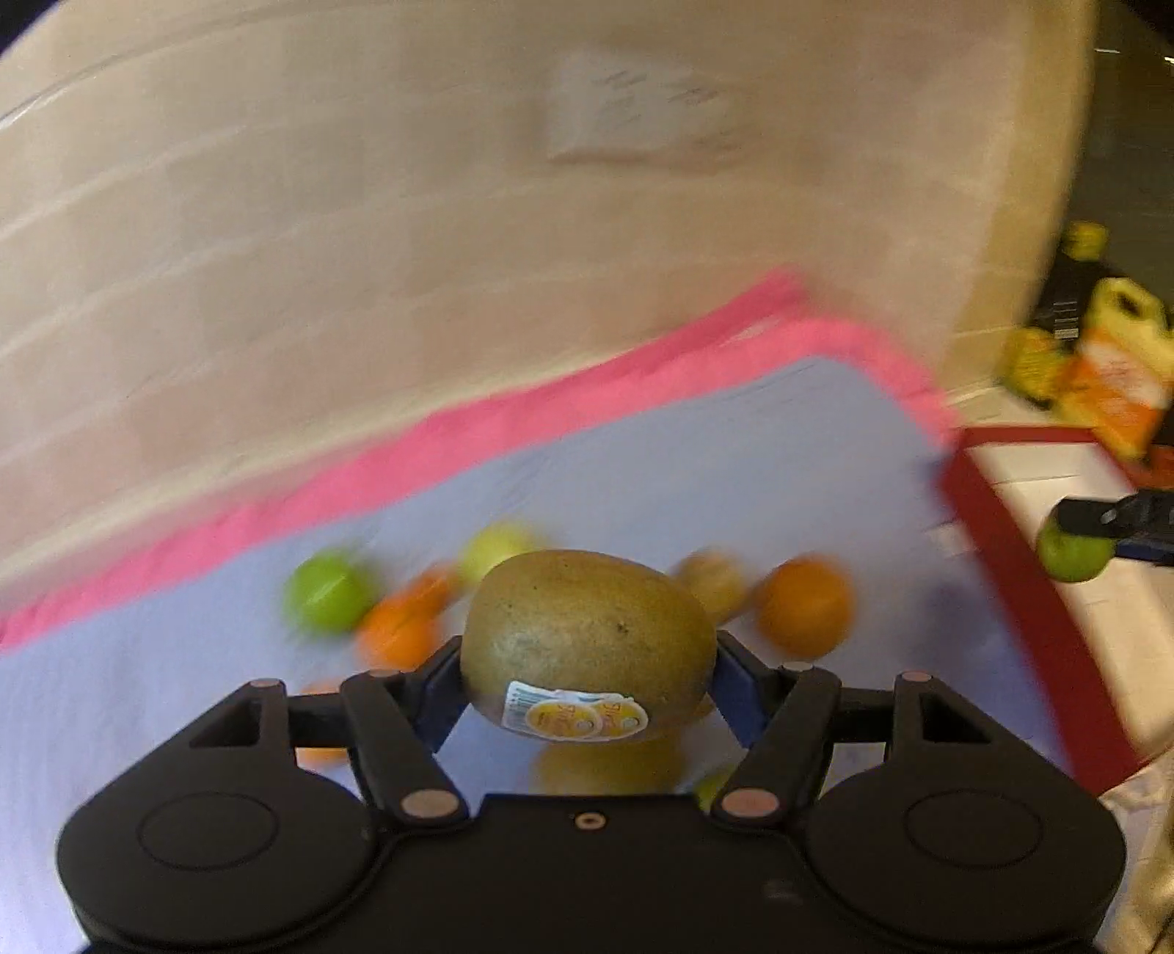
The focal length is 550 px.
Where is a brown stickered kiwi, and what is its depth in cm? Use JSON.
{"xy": [577, 621], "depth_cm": 11.9}
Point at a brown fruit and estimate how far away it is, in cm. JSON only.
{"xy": [805, 601], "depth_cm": 27.4}
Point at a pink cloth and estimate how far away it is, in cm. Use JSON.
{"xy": [764, 329], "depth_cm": 53.0}
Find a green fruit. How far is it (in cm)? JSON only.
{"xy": [332, 591], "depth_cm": 26.4}
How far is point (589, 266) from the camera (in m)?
0.421
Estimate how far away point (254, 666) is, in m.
0.260
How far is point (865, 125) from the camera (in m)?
0.397
